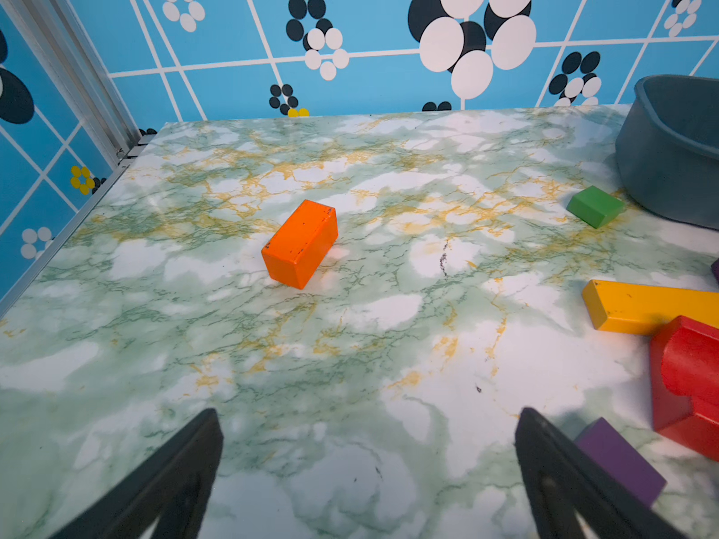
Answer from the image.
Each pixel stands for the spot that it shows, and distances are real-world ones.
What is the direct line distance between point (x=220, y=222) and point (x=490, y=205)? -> 0.250 metres
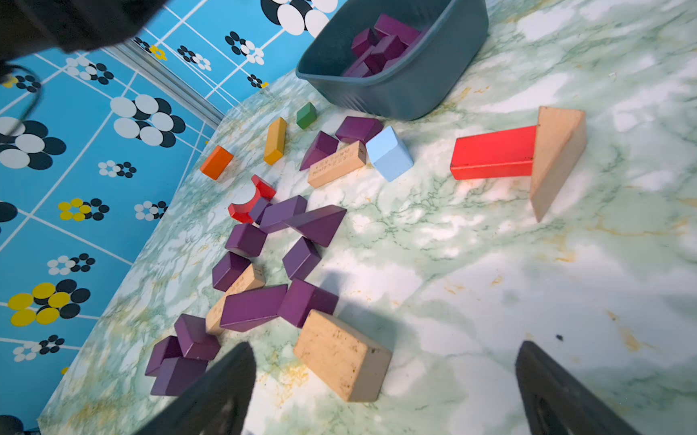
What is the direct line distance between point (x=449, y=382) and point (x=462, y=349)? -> 0.018 metres
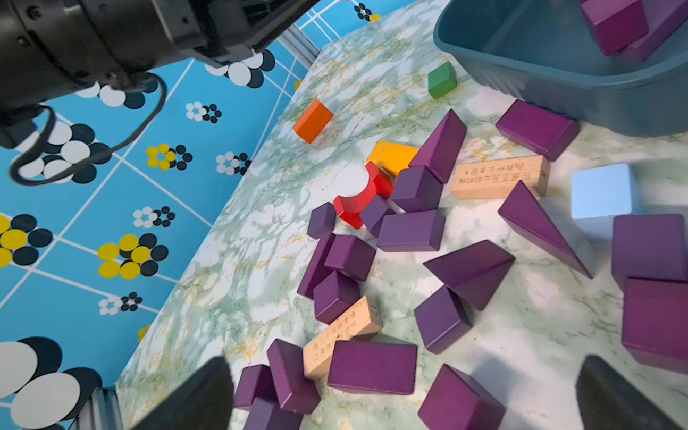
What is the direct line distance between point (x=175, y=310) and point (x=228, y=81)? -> 0.415 metres
